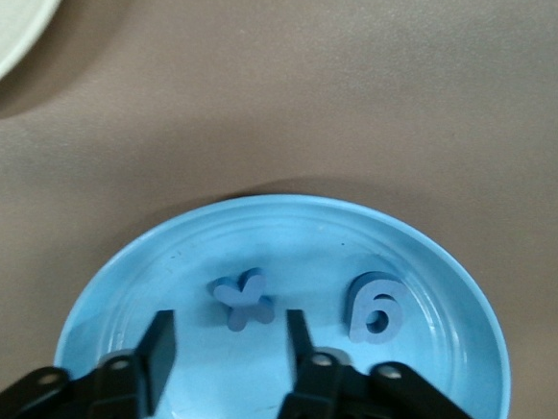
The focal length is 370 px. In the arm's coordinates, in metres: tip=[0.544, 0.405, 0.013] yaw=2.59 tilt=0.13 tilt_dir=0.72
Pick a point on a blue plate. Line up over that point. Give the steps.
Blue plate: at (444, 278)
Spot straight below the gripper: (230, 321)
Error right in the image: about 0.092 m
Error up in the image: about 0.025 m
Image right, in the arm's axes = (cos(yaw), sin(yaw)) = (cos(2.59), sin(2.59)) = (-0.852, 0.524)
Image up, in the arm's axes = (-sin(yaw), cos(yaw)) = (-0.524, -0.852)
Move = error right * image right + error up * image up = 0.092 * (-0.852, 0.524) + 0.025 * (-0.524, -0.852) = (-0.091, 0.027) m
Goal = tip + move = (0.544, 0.405) + (-0.091, 0.027) = (0.453, 0.432) m
Length of the move = sqrt((-0.091)^2 + 0.027^2) = 0.095 m
Lined up before the move (within 0.02 m)? 0.095 >= 0.02, so no
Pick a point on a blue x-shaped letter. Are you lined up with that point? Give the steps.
Blue x-shaped letter: at (244, 299)
Spot straight below the gripper: (230, 321)
Error right in the image: about 0.007 m
Error up in the image: about 0.011 m
Image right, in the arm's axes = (cos(yaw), sin(yaw)) = (cos(2.59), sin(2.59)) = (-0.852, 0.524)
Image up, in the arm's axes = (-sin(yaw), cos(yaw)) = (-0.524, -0.852)
Move = error right * image right + error up * image up = 0.007 * (-0.852, 0.524) + 0.011 * (-0.524, -0.852) = (-0.012, -0.006) m
Goal = tip + move = (0.544, 0.405) + (-0.012, -0.006) = (0.532, 0.399) m
Length of the move = sqrt((-0.012)^2 + (-0.006)^2) = 0.013 m
Lined up (within 0.02 m)? 0.013 < 0.02, so yes
